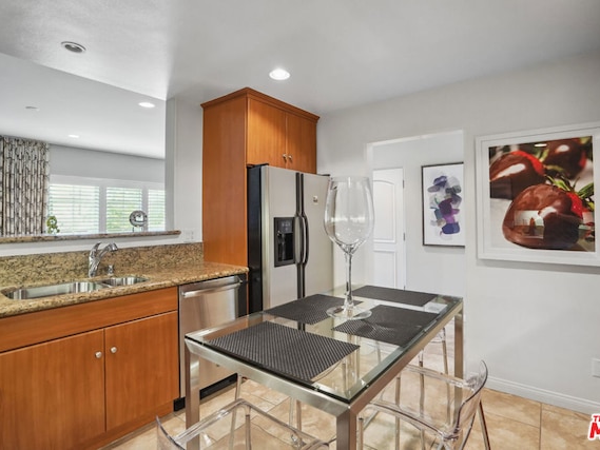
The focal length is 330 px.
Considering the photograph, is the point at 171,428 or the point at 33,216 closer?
the point at 171,428

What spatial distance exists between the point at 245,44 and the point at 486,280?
2359 millimetres

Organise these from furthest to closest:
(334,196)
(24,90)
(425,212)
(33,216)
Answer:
1. (33,216)
2. (425,212)
3. (24,90)
4. (334,196)

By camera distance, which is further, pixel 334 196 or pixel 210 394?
pixel 210 394

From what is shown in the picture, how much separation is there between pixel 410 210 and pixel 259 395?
293 centimetres

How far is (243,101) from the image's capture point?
2.73 m

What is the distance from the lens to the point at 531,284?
2334mm

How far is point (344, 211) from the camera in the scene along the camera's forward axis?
4.38 feet

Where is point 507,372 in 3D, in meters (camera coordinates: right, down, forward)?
(1.52, 1.08, 2.42)

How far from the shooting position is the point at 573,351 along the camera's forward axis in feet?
7.19

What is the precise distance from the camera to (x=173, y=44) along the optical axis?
201 cm

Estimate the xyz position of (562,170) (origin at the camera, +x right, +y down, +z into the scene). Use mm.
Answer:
(1745, -364, 2200)

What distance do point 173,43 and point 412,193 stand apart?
10.7 feet

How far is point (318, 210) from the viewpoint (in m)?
3.07

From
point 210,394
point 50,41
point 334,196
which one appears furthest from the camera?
point 210,394

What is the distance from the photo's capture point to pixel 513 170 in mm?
2369

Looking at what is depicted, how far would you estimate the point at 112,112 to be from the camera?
11.9 ft

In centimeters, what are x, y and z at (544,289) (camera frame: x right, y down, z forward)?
(169, 44, 229)

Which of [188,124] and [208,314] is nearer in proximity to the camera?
[208,314]

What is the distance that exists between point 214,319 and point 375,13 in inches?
85.6

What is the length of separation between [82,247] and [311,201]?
1808 mm

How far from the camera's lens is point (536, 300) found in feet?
7.61

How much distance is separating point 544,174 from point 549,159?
0.10 metres
